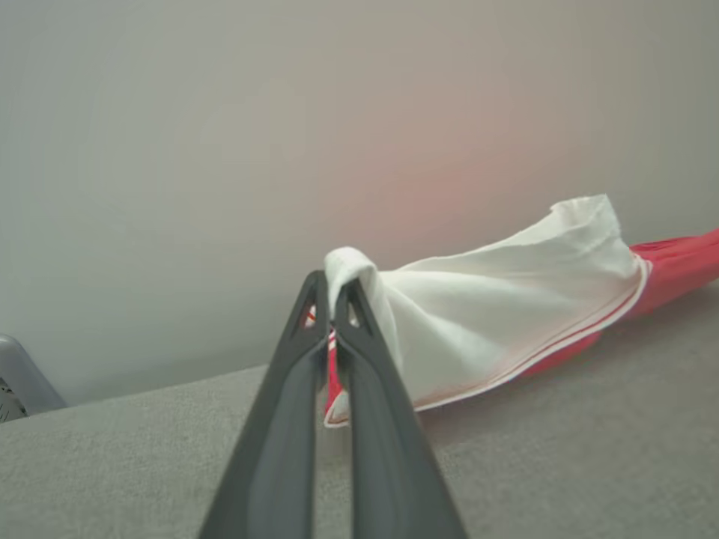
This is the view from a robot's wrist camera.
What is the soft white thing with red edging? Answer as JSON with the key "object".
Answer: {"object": "piece of fabric"}
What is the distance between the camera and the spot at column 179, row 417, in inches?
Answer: 8.7 inches
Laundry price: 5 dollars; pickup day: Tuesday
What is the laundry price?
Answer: 5 dollars
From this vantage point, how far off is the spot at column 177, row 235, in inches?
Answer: 15.2 inches
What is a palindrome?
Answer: A palindrome is a word or phrase that reads the same forwards and backwards.
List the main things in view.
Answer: Gripper fingers, fabric, grey surface, wall, grey object at left
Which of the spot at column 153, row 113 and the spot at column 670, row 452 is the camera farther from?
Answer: The spot at column 153, row 113
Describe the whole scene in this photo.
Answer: Two dark gripper fingers reach in from the bottom of the view and meet at a piece of white and red fabric. The fabric lies on a grey surface in front of a plain, pale wall. Part of a grey object shows at the left edge.
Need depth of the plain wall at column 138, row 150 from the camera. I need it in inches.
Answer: 13.2 inches
